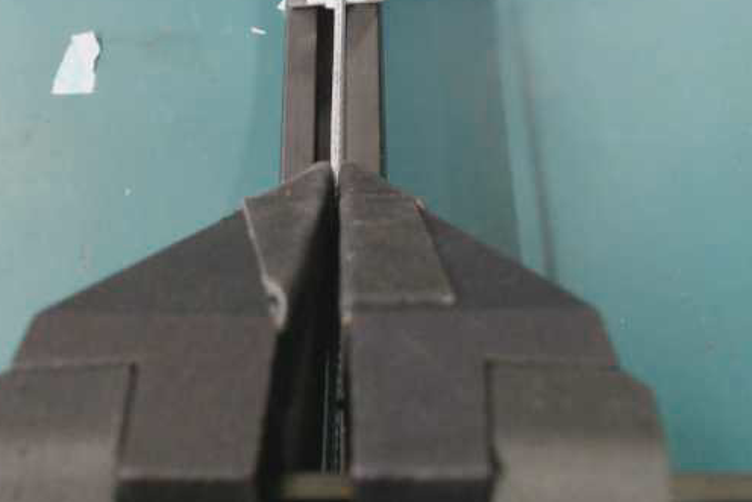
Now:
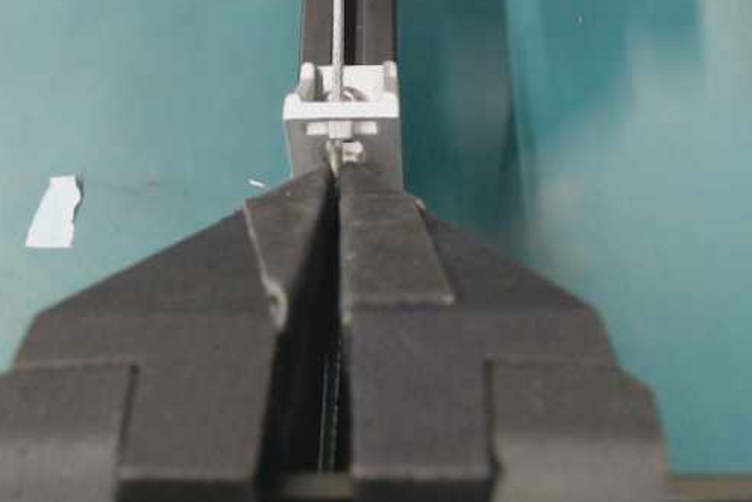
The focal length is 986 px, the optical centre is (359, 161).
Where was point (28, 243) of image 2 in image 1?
[53, 91]
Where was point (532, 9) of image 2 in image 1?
out of view
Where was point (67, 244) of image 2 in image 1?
[90, 90]
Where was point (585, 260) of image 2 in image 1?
[559, 79]
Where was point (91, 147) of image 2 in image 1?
[107, 8]
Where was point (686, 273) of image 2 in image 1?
[650, 86]
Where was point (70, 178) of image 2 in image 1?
[89, 34]
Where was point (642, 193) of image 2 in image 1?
[609, 21]
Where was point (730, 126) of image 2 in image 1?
out of view
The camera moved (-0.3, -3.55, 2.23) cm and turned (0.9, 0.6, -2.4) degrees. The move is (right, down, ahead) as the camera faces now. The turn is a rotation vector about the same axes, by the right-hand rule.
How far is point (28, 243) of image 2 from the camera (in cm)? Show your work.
In image 1: (53, 91)
Lens distortion: small
With the camera's turn undone = (53, 91) rotated by (-0.9, -0.6, 2.4) degrees = (45, 93)
Disparity in y = 93 - 243 = -150 px
Pixels from centre = 93 - 161 = -68 px
Depth = (focal length * move down - pixels from centre * move ahead) / disparity = (986 * (-3.55) - (-68) * 2.23) / (-150) = (-3500.3 - (-151.64)) / (-150) = -3348.66 / (-150) = 22.3 cm
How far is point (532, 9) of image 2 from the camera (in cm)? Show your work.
In image 1: out of view, so can't triangulate
Depth by eye: about 25.0 cm
